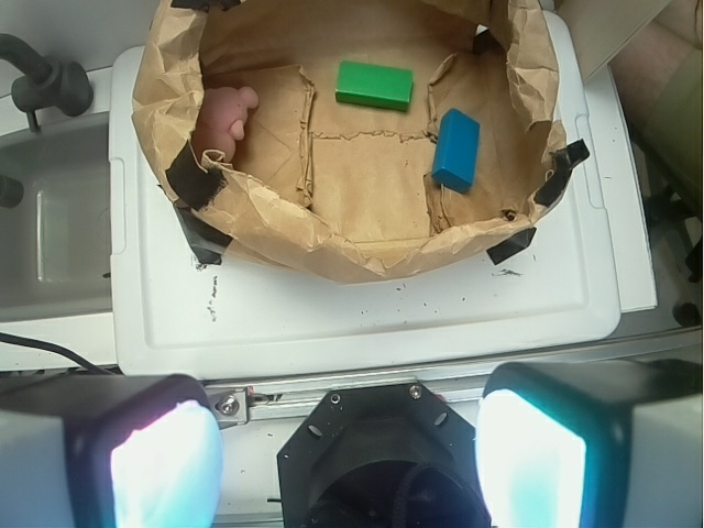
[request] Find the depth of the spot at pixel column 496, row 121. (Unit: cm) Roughly is fine.
[reply] About 30 cm
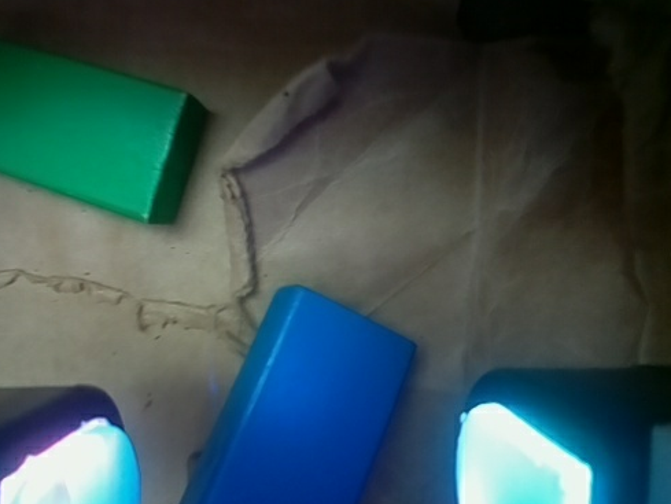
[request] Find the depth of the spot at pixel column 346, row 320. (Unit: cm) Roughly is fine.
[reply] About 9 cm
